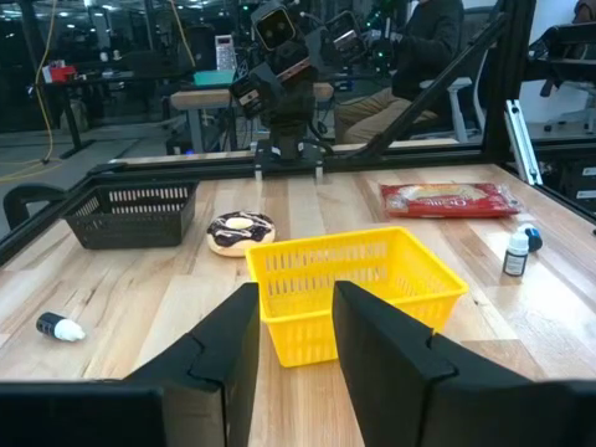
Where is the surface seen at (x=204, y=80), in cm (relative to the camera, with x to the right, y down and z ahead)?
(-52.5, -79.7, 220.2)

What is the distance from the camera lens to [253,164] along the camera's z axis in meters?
0.732

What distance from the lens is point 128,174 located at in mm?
740

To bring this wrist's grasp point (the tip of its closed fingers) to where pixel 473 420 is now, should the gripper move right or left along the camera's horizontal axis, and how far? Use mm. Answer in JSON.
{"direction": "right", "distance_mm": 21}

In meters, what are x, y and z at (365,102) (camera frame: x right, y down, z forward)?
(0.394, -0.718, 2.433)

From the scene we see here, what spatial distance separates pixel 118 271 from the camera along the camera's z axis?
1.475 ft

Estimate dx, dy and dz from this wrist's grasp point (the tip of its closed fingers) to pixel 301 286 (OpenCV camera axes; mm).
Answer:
(2, 41, 283)

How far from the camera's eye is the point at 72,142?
471.0 centimetres

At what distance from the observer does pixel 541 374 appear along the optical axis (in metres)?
0.303

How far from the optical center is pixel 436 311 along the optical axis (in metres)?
0.305

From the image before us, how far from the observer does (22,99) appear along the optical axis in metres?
4.398

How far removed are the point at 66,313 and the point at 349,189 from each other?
17.45 inches

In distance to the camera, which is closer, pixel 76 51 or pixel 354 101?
pixel 354 101

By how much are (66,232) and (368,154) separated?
0.511 m

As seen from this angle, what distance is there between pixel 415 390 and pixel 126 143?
519.5 cm

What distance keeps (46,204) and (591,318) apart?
71.8cm

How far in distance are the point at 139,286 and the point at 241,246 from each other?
0.120 meters

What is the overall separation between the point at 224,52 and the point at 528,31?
231.7 centimetres

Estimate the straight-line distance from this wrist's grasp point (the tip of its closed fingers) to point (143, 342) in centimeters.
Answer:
28.2

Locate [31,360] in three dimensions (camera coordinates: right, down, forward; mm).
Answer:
(-227, 117, 320)

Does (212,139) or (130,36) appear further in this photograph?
(130,36)

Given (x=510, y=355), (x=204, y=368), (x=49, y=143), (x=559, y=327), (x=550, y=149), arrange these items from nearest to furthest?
(x=204, y=368) < (x=510, y=355) < (x=559, y=327) < (x=550, y=149) < (x=49, y=143)

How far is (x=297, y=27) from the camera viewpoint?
1.709ft

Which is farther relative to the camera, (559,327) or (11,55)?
(11,55)

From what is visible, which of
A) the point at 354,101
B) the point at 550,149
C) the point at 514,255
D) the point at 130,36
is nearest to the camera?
the point at 514,255

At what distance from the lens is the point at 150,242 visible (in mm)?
492

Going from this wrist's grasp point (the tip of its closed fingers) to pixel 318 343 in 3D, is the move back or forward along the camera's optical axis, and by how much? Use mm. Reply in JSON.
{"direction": "forward", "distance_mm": 189}
